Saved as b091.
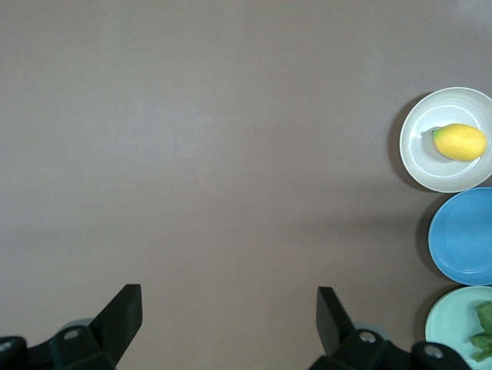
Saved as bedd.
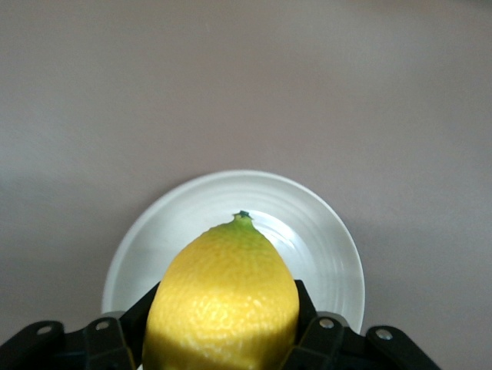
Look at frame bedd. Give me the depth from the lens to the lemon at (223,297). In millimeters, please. roughly 103mm
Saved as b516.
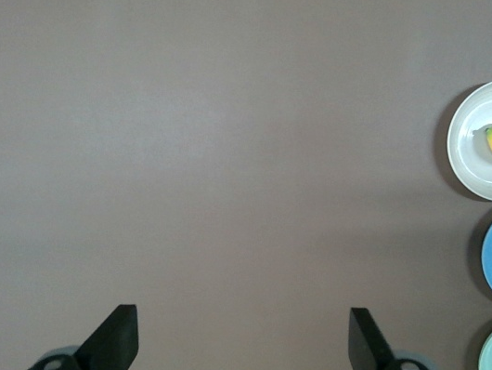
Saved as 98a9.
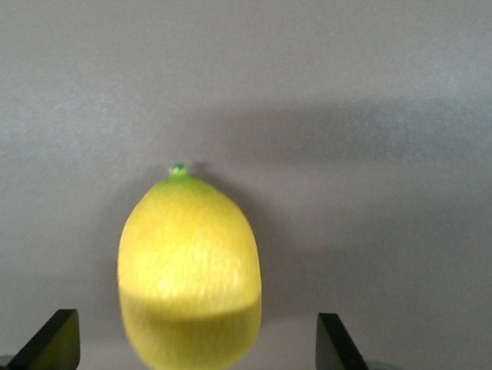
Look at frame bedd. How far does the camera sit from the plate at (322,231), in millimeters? roughly 245mm
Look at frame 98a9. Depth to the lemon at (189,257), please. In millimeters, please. roughly 156mm
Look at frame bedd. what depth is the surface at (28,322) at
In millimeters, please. roughly 213mm
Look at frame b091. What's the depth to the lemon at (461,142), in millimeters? roughly 519mm
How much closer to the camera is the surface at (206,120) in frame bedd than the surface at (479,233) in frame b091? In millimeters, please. 350mm
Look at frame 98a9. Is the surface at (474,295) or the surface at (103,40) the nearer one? the surface at (103,40)
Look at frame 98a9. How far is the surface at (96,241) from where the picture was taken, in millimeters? roughly 204mm
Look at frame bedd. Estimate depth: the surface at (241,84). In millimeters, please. roughly 253mm
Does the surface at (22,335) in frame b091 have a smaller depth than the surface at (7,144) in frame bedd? no
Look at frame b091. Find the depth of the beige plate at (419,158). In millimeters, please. roughly 579mm
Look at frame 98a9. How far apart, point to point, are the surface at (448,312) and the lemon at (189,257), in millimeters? roughly 151mm
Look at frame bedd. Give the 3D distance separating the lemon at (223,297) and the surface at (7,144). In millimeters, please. roughly 211mm
